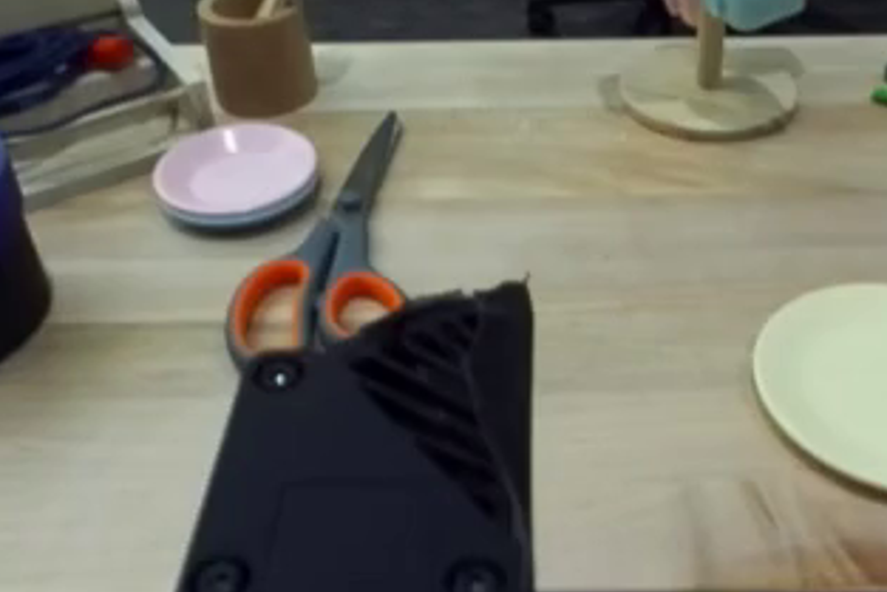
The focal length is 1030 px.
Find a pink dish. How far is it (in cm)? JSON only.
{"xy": [236, 168], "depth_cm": 53.5}
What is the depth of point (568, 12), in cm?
274.9
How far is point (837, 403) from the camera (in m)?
0.401
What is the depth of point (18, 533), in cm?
36.0
